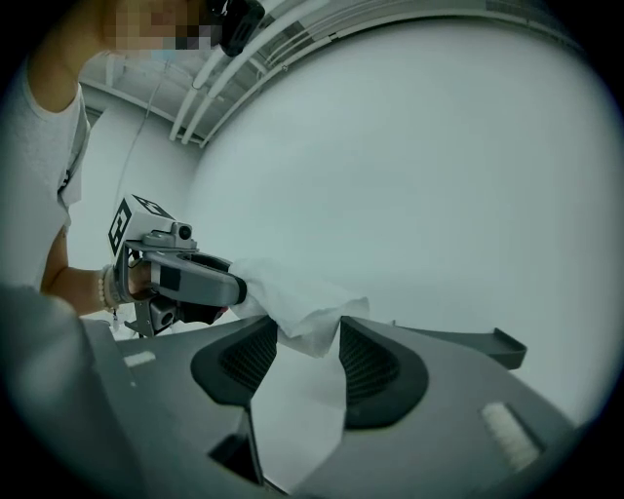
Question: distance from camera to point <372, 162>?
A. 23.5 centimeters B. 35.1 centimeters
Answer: A.

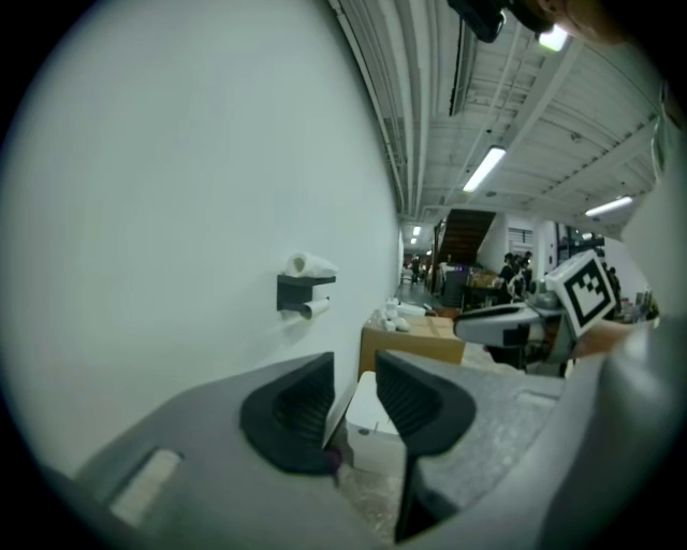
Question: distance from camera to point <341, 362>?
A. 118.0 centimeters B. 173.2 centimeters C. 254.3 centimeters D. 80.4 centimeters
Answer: D.

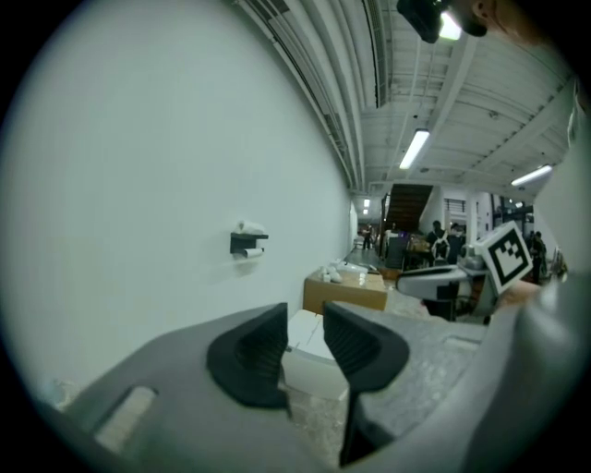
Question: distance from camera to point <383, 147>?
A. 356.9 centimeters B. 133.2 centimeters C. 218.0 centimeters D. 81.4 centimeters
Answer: C.

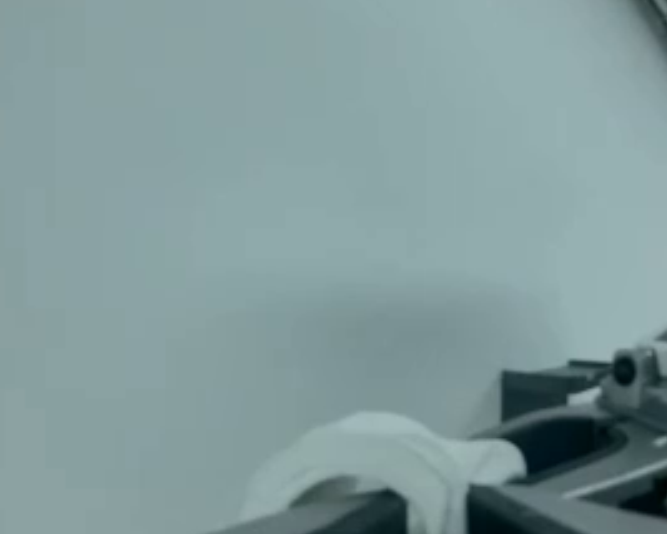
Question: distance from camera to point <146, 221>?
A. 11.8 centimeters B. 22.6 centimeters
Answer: B.

